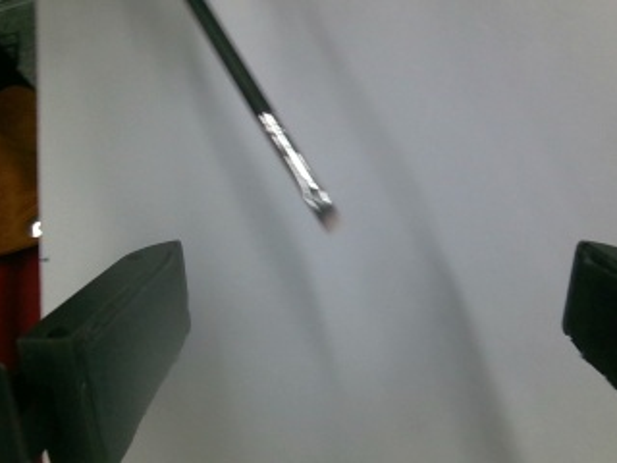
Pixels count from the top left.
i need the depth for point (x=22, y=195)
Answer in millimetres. 262 mm
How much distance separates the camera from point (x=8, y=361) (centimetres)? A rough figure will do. 23 cm
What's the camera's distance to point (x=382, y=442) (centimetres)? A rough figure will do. 14 cm
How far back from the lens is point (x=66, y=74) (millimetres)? 209 mm
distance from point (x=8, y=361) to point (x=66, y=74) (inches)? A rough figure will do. 6 in
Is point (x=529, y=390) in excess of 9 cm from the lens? Yes
